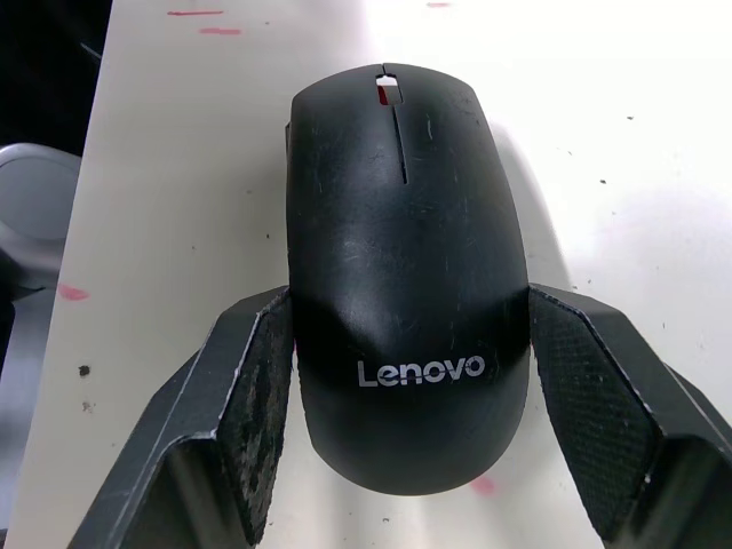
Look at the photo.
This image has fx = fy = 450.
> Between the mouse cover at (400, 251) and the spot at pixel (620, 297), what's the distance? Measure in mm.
78
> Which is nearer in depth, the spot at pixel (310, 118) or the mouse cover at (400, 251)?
mouse cover at (400, 251)
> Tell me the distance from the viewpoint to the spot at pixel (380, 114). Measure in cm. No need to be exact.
11
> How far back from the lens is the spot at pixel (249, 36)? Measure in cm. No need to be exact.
16
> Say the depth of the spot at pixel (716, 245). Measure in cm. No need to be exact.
13
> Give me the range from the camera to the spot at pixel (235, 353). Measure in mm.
64
